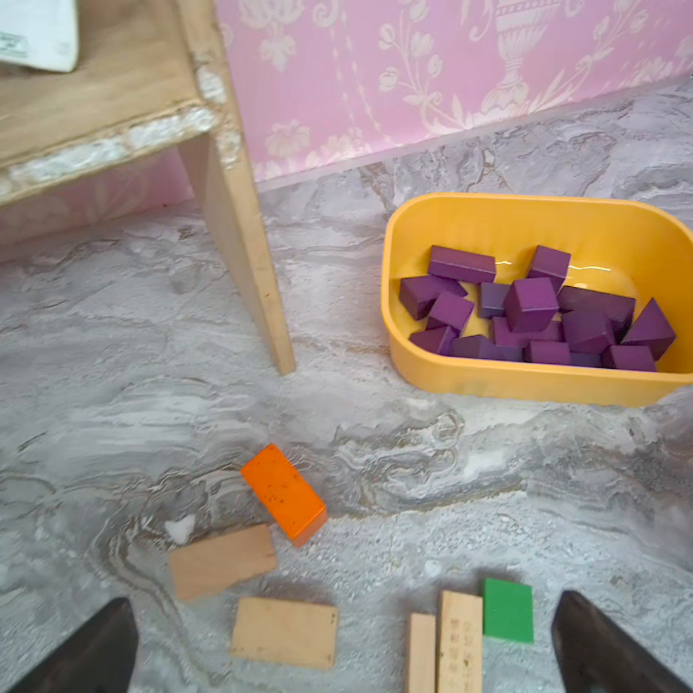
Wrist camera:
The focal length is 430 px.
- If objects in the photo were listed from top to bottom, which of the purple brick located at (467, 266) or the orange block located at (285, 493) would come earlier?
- The purple brick.
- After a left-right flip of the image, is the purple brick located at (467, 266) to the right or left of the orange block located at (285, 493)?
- Left.
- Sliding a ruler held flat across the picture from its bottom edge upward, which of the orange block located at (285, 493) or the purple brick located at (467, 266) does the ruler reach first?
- The orange block.
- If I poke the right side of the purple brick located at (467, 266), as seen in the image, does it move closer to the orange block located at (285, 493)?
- Yes.
